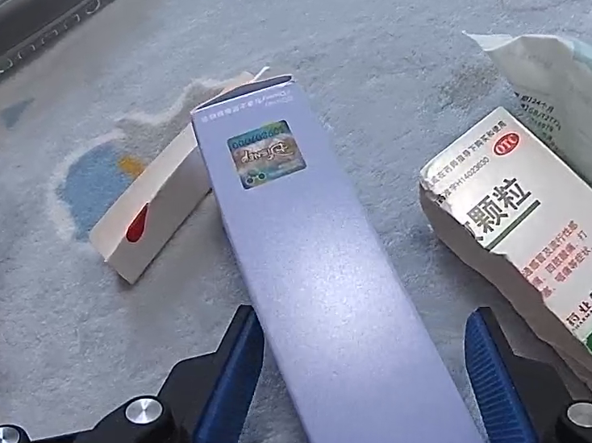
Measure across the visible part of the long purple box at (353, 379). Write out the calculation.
Actual span: about 3.1 cm
Edges: (296, 409), (431, 340)
Span in the image = sqrt((431 - 296)^2 + (409 - 340)^2) = 152 px
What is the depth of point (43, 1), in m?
0.180
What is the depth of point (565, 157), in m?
0.145
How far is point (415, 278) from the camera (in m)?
0.150
